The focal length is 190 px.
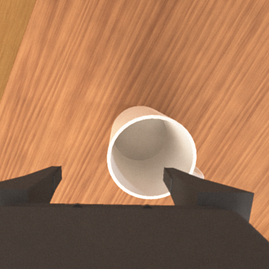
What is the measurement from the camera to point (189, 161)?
0.209 meters

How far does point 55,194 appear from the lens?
0.317 meters

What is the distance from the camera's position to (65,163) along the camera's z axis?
1.005 feet

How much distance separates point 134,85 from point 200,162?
0.161m

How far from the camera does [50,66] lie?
27.1 centimetres

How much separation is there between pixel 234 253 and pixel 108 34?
0.279 meters

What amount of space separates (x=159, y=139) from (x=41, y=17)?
245 mm

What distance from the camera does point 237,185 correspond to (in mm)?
339

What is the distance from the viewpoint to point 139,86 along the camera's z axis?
28.9 centimetres

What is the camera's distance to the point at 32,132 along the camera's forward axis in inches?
11.44

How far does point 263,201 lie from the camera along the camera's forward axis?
1.146 feet

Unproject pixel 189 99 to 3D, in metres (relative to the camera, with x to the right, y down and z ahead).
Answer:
(0.080, -0.053, 0.300)

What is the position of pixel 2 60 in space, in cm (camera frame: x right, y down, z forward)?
(-48.6, -27.4, 65.7)

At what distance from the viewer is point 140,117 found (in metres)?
0.187

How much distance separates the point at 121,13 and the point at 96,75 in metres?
0.088

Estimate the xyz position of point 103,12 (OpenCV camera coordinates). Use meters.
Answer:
(-0.042, -0.168, 0.263)
